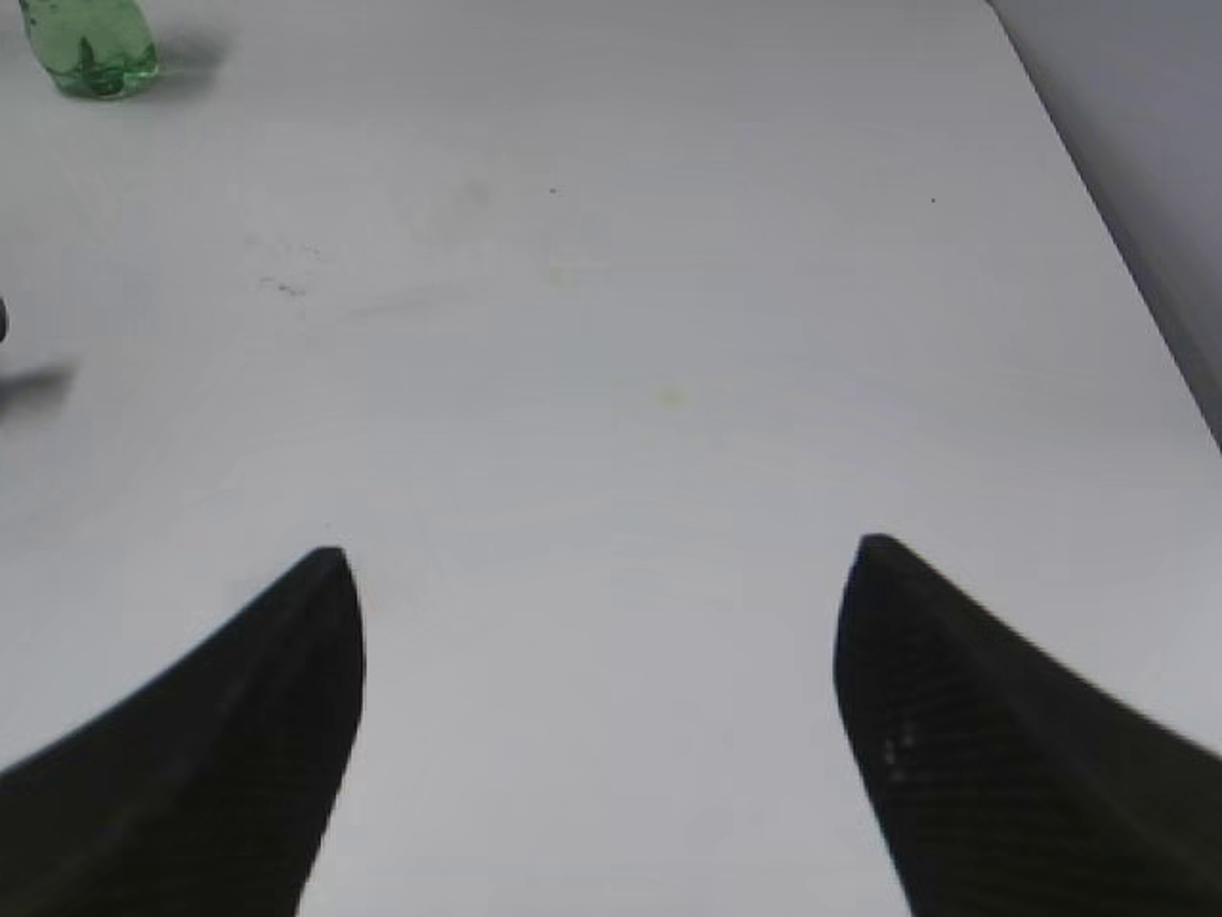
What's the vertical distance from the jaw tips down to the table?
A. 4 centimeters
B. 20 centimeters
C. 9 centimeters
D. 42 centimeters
B
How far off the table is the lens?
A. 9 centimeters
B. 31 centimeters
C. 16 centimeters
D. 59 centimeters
B
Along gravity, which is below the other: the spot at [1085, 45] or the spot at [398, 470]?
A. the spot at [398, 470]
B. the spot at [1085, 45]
A
